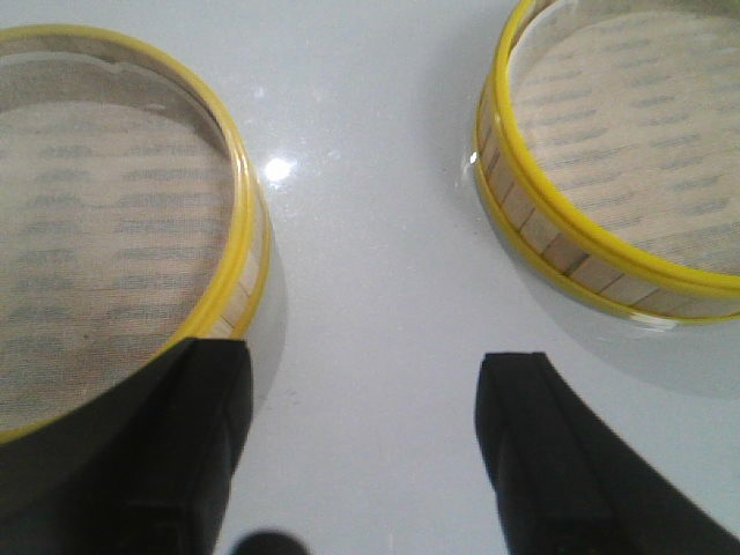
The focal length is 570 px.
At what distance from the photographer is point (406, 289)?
0.327 meters

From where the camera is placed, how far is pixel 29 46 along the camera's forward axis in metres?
0.318

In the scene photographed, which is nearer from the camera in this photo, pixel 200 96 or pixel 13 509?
pixel 13 509

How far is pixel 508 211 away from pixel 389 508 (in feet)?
0.557

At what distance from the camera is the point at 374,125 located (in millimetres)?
365

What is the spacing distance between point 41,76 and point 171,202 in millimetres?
111

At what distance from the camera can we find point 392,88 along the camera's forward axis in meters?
0.375

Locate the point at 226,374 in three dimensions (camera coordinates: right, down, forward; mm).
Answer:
(-26, 22, 101)

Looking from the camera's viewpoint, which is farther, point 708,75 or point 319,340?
point 708,75

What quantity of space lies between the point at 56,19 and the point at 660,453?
464 millimetres

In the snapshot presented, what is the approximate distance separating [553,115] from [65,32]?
277 mm

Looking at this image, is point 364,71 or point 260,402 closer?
point 260,402

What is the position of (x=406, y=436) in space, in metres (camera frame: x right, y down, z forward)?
(0.019, 0.097, 0.299)

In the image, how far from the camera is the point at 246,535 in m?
0.282

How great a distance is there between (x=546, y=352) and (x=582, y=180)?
9.8cm

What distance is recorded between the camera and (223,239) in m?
0.305

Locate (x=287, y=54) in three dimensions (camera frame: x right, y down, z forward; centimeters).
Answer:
(-5.7, -13.3, 38.4)

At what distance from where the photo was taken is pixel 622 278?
0.928 feet

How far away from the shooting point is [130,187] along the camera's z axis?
1.038ft

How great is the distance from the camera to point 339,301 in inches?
12.77

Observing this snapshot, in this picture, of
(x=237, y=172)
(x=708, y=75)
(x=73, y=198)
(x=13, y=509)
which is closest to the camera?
(x=13, y=509)

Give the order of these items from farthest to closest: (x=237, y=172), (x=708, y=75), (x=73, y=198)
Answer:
(x=708, y=75), (x=73, y=198), (x=237, y=172)

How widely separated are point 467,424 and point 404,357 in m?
0.048
